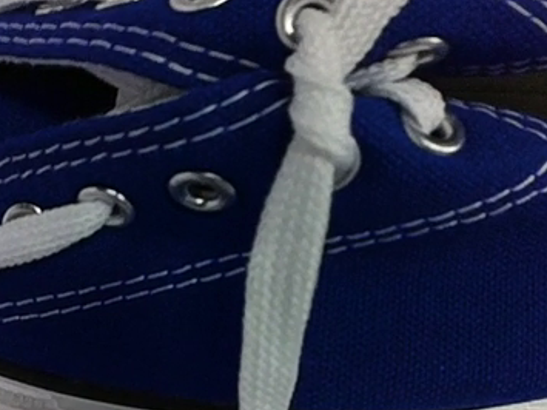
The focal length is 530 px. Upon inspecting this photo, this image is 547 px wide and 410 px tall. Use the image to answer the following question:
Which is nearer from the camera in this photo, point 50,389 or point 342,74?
point 342,74

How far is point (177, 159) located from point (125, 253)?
21 millimetres

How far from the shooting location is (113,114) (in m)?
0.072

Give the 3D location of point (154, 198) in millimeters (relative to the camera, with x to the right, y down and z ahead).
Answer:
(-17, -1, 75)

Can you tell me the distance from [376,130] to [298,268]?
20mm

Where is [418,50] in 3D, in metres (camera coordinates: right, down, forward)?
(0.019, -0.021, 0.066)

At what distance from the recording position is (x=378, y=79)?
68 millimetres

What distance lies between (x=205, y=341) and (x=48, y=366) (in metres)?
0.030

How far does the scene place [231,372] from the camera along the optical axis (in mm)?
82

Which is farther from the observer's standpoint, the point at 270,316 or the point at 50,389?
the point at 50,389

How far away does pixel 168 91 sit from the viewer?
71 millimetres

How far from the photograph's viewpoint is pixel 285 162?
0.063m

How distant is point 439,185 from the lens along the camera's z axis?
0.225 ft

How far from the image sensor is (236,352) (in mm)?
82

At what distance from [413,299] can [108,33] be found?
0.194 ft

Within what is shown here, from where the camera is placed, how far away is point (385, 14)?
0.062 metres

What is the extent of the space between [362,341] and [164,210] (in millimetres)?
36

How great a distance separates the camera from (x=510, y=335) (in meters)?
0.074

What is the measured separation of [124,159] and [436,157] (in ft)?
0.141

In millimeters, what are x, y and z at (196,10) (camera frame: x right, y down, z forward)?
(-10, -27, 68)
